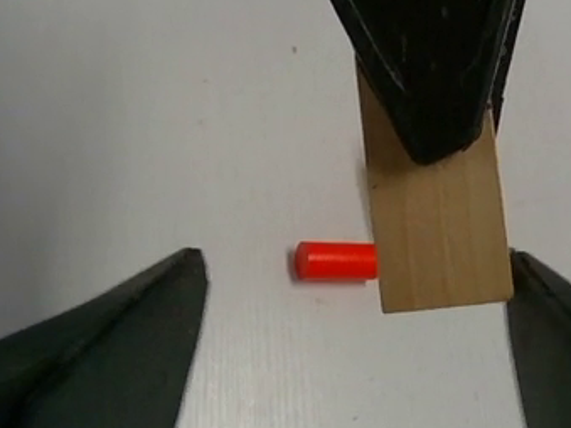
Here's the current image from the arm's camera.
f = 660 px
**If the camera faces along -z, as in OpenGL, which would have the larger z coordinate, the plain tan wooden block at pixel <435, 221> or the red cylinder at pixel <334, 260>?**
The plain tan wooden block

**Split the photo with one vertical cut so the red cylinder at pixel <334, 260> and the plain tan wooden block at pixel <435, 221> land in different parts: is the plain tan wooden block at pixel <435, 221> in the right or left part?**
Right

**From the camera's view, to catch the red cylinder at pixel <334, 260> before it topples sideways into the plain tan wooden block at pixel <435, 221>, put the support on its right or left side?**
Right

